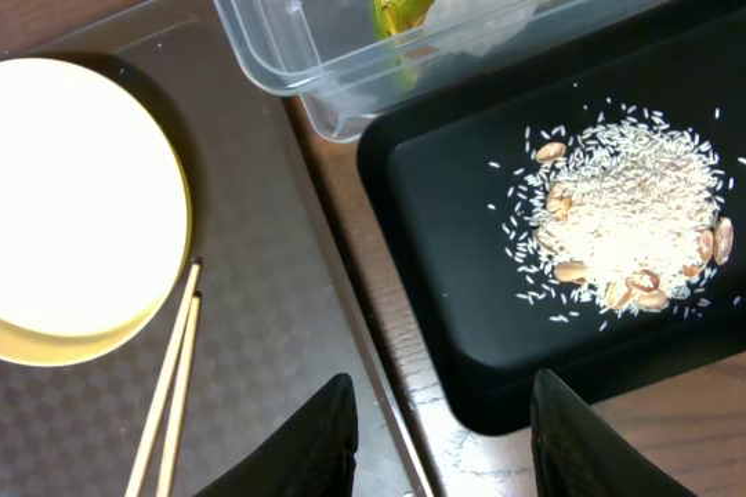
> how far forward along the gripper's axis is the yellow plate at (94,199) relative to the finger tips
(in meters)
0.199 m
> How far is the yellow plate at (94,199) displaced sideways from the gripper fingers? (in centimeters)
Left: 22.0 cm
